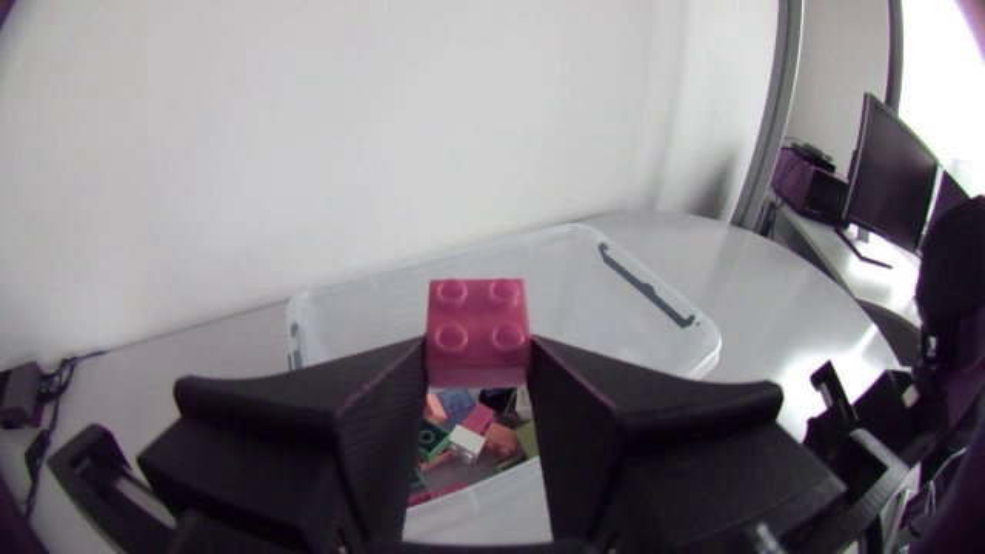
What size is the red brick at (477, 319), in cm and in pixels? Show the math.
True span ≈ 3.5 cm
Opposite edges: (477, 279), (477, 388)
Span in pixels = 388 - 279 = 109 px
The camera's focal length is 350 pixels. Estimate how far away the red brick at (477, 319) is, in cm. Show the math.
Depth = focal length · true span / span in pixels = 350 · 3.5 / 109 = 11.2 cm
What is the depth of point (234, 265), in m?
0.417
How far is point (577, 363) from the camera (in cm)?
7.5
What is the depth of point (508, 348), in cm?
9.9
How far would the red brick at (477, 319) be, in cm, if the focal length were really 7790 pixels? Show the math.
Depth = focal length · true span / span in pixels = 7790 · 3.5 / 109 = 250.1 cm
